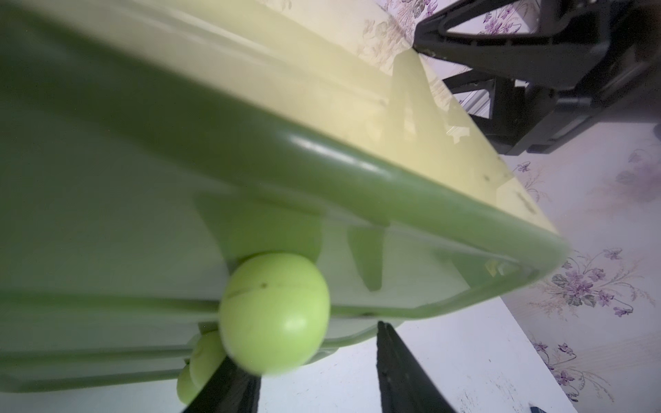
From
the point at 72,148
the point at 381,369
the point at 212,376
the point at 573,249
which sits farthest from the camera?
the point at 573,249

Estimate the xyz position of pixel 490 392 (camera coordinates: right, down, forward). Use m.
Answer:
(0.231, 0.249, 0.325)

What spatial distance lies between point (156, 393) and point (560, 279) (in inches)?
27.39

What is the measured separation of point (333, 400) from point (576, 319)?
22.07 inches

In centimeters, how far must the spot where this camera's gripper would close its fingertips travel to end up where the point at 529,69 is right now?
14.7

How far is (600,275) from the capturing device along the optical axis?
44.8 centimetres

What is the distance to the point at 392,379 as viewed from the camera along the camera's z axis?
3.10 inches

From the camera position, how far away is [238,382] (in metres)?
0.064

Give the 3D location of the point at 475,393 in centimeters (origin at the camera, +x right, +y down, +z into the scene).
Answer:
(20.0, 23.9, 31.1)

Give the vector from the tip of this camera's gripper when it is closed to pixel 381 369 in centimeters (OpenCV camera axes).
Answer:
(2.2, 1.1, -0.4)

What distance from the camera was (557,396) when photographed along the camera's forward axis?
396 mm

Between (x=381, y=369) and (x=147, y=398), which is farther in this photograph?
(x=147, y=398)

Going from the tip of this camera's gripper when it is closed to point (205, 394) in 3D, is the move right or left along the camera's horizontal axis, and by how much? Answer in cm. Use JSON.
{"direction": "left", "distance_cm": 3.0}

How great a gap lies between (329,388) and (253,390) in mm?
197

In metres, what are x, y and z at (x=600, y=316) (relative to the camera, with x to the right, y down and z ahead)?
(0.528, 0.204, 0.445)

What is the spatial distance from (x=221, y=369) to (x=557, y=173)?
690 millimetres

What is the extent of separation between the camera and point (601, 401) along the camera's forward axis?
0.439m

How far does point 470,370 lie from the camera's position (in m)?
0.330

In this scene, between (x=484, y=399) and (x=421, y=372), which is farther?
(x=484, y=399)

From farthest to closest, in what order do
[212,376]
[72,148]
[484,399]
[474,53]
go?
1. [484,399]
2. [474,53]
3. [212,376]
4. [72,148]

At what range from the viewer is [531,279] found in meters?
0.091

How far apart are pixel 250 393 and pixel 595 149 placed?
69.7 cm

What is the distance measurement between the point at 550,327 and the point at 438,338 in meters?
0.363

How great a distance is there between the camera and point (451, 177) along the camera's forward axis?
0.200ft

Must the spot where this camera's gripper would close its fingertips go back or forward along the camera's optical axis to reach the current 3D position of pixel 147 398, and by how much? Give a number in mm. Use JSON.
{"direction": "forward", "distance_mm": 64}

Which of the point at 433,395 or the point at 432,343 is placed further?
the point at 432,343

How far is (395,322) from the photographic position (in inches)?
4.74
